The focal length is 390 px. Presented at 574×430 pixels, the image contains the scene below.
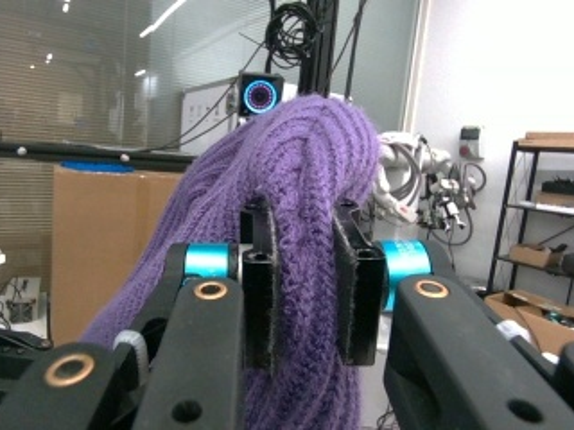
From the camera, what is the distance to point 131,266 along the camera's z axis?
182.2 cm

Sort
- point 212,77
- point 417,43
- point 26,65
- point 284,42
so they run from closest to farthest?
point 284,42, point 26,65, point 212,77, point 417,43

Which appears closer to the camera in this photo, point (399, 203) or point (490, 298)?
point (490, 298)

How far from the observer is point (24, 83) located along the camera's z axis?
205.9 centimetres

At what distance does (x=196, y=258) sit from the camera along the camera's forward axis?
0.09 metres

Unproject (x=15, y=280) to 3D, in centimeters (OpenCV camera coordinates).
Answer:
(-152.2, 36.7, 205.8)

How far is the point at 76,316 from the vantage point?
5.737 ft

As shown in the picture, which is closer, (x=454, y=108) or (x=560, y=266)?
(x=560, y=266)

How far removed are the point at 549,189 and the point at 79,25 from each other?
10.427 ft

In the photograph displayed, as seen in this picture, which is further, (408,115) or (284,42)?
(408,115)

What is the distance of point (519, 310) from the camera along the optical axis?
2.32 metres

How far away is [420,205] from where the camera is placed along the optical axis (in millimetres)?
3008

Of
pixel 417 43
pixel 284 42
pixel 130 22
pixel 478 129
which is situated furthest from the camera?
pixel 417 43

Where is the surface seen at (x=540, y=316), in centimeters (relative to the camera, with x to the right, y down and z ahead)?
(145.9, 58.6, 235.9)

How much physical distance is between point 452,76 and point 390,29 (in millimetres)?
671

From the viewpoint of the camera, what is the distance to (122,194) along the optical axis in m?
1.74

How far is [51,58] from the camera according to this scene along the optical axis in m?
2.11

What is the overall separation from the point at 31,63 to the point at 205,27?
1084 millimetres

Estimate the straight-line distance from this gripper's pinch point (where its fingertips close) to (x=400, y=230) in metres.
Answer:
2.99

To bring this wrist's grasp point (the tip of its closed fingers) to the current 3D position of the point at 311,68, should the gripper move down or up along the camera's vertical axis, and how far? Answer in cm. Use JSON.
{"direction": "up", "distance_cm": 47.8}

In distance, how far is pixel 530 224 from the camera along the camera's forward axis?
119.01 inches

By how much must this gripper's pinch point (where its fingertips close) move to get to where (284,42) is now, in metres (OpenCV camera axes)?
(-0.011, -0.554, 1.118)

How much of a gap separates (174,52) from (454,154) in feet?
7.87

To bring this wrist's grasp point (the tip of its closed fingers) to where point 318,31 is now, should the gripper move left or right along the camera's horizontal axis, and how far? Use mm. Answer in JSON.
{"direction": "right", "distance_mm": 96}

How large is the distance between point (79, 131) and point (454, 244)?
2962mm

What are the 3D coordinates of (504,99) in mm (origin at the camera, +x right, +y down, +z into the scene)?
(1665, -890, 3114)

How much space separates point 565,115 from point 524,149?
34.3cm
